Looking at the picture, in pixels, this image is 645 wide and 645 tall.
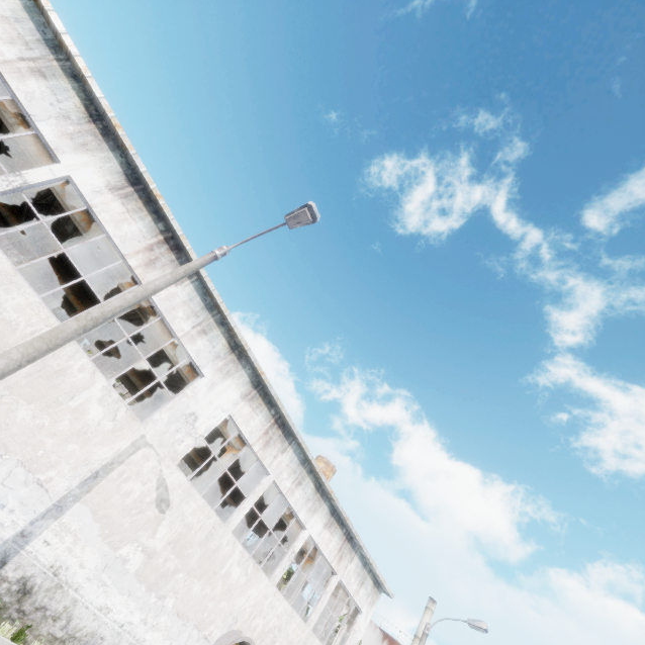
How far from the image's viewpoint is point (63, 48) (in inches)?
381

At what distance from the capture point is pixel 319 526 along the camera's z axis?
16.9 m

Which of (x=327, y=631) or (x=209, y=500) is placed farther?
(x=327, y=631)

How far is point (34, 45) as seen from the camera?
9302 millimetres

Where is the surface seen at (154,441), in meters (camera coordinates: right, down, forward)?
(-5.94, 4.17, 11.34)

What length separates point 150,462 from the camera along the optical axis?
36.8 ft

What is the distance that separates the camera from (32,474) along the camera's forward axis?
9.08m

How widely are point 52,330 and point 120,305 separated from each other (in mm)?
1209

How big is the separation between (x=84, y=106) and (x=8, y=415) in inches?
371

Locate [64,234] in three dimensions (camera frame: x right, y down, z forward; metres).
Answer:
(-16.50, -5.64, 20.55)

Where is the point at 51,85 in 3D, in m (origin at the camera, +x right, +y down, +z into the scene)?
(-8.05, -7.01, 9.54)

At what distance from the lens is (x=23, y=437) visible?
896 centimetres

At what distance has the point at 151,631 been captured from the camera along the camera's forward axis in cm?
1113

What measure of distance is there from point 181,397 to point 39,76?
35.1 ft

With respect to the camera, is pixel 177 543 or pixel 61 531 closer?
pixel 61 531

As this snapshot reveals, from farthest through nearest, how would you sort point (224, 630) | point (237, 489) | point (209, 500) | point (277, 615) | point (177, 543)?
1. point (237, 489)
2. point (209, 500)
3. point (277, 615)
4. point (224, 630)
5. point (177, 543)

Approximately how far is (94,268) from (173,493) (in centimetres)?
1617

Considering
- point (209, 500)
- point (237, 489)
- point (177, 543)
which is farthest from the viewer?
point (237, 489)

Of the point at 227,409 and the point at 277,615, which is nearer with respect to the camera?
the point at 227,409

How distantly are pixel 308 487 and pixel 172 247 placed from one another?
42.6 feet

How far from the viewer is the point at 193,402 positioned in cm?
1235

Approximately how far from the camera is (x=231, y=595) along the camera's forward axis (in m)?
13.3

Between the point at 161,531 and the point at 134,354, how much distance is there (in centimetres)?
1902
